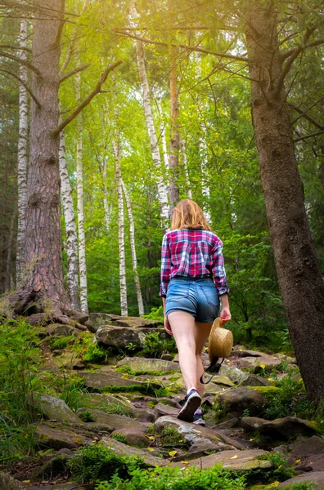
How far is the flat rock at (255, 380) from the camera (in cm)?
619.1
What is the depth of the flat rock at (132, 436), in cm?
396.0
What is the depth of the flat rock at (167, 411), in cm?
513.7
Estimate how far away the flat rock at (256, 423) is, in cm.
459.4
